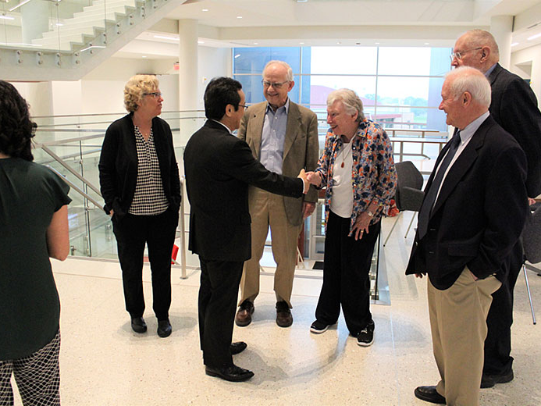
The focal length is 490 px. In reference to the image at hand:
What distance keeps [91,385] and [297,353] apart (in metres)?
1.20

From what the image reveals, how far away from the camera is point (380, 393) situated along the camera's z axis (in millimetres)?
2623

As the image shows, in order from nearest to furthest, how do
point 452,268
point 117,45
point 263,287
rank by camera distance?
1. point 452,268
2. point 263,287
3. point 117,45

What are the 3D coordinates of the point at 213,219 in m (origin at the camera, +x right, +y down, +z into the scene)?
(-0.29, 0.08, 2.48)

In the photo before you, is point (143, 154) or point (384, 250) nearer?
point (143, 154)

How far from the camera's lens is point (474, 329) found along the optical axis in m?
2.20

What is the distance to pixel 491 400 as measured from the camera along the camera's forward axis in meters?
2.56

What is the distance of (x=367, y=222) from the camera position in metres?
2.91

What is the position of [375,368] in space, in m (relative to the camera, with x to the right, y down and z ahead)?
(0.61, 0.96, 2.87)

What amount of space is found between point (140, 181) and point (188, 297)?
1248 millimetres

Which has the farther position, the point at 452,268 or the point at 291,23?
the point at 291,23

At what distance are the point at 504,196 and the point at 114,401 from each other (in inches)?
83.7

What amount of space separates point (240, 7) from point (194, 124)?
3.12m

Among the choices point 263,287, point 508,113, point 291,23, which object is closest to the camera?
point 508,113

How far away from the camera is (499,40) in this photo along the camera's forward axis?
466 inches

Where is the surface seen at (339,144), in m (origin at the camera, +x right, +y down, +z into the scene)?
(0.42, -0.36, 3.00)

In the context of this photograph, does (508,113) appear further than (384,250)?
No

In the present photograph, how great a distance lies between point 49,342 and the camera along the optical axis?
173 centimetres

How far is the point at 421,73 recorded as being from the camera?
1853 cm

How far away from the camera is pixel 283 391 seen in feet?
8.61

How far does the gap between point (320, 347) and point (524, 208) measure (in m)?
1.55

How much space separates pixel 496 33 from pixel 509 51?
638 mm

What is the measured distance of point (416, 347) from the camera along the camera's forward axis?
3.12 metres
